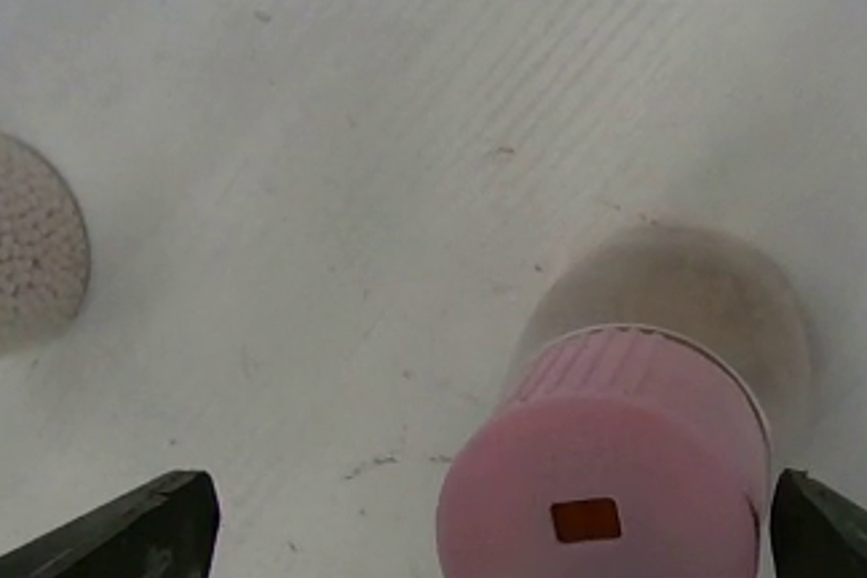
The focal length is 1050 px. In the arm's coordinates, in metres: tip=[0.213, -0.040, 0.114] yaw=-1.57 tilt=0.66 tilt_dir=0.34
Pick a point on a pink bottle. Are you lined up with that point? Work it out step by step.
Pink bottle: at (603, 544)
Going straight down, the gripper lands at: (491, 499)
Error right in the picture ≈ 0.017 m
Error up in the picture ≈ -0.004 m
Picture right, in the arm's axes = (cos(yaw), sin(yaw)) = (cos(-1.57), sin(-1.57)) = (0.001, -1.000)
Picture up, in the arm's axes = (-sin(yaw), cos(yaw)) = (1.000, 0.001)
Move = error right × picture right + error up × picture up = 0.017 × (0.001, -1.000) + (-0.004) × (1.000, 0.001) = (-0.004, -0.017) m
New position = tip + move = (0.213, -0.040) + (-0.004, -0.017) = (0.209, -0.057) m
Length of the move = √((-0.004)² + (-0.017)²) = 0.017 m
Lined up (within 0.02 m)? 0.017 < 0.02, so yes
